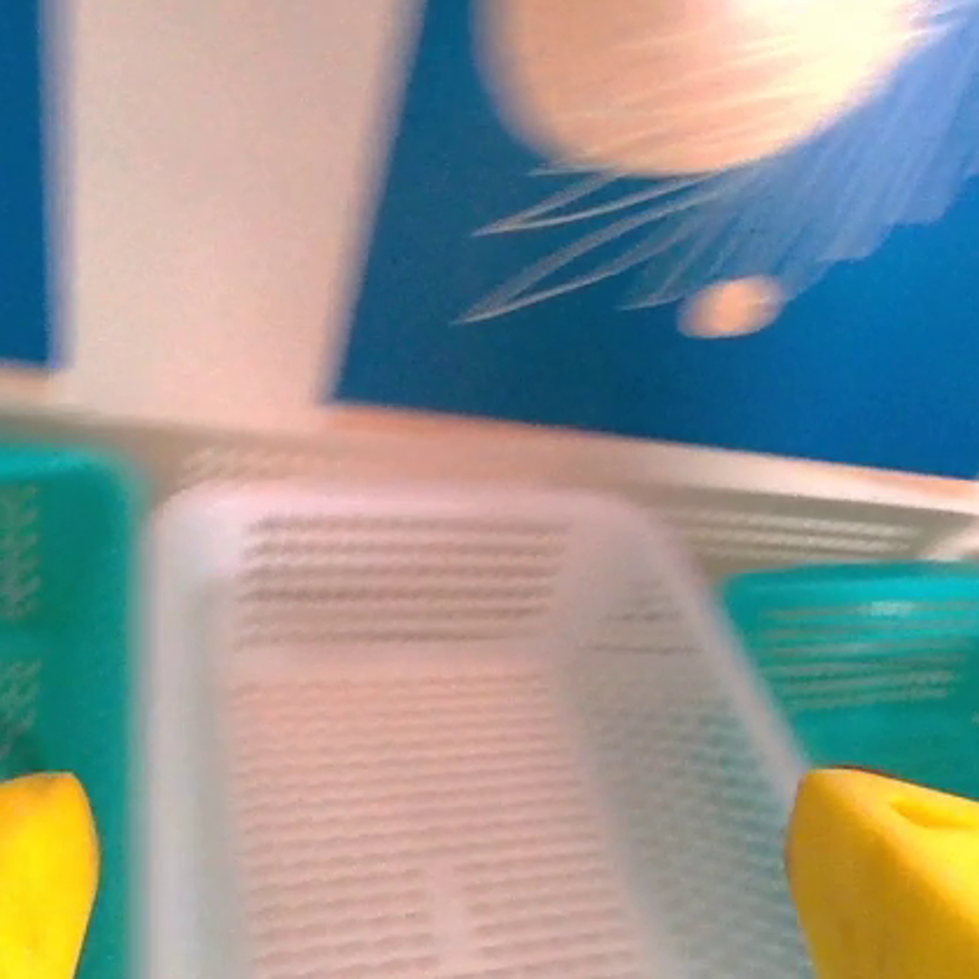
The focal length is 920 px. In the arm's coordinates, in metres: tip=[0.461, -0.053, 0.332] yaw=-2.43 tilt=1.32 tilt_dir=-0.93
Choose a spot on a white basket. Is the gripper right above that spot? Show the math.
White basket: pixel (425, 623)
Spot straight below the gripper: below the image
Gap right in the image: about 0.072 m
Gap up in the image: about 0.280 m
Image right, in the arm's axes = (cos(yaw), sin(yaw)) = (cos(-2.43), sin(-2.43)) = (-0.757, -0.653)
Image up, in the arm's axes = (-sin(yaw), cos(yaw)) = (0.653, -0.757)
Move = gap right * image right + gap up * image up = 0.072 * (-0.757, -0.653) + 0.280 * (0.653, -0.757) = (0.128, -0.259) m
Target = tip + move = (0.461, -0.053) + (0.128, -0.259) = (0.589, -0.312) m
Distance to move = sqrt(0.128^2 + (-0.259)^2) = 0.289 m
Lined up (within 0.02 m)? 0.289 >= 0.02, so no
